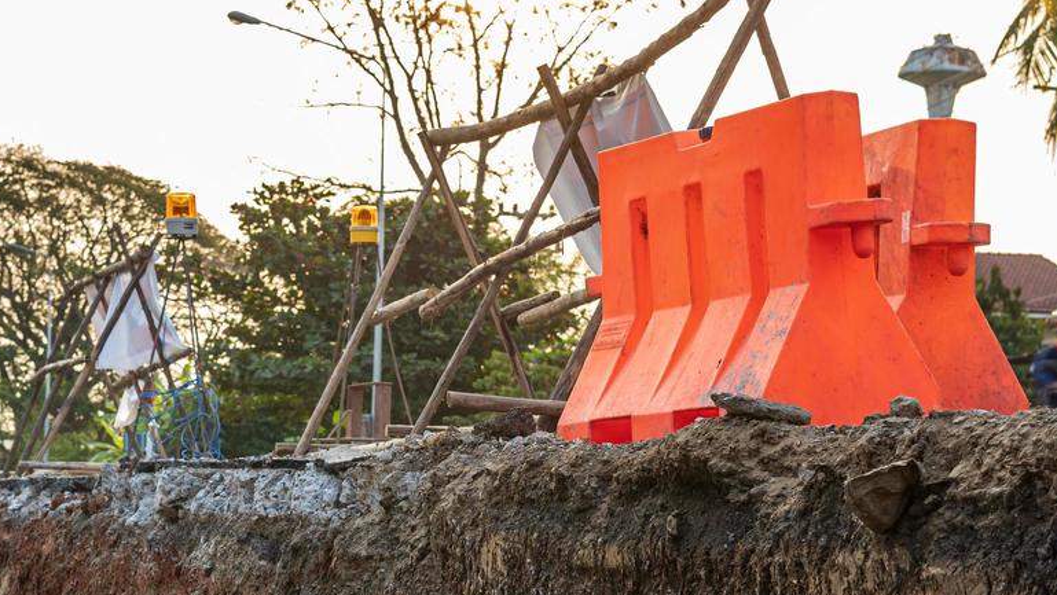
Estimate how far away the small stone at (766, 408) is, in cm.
518.8
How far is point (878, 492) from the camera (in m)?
4.215
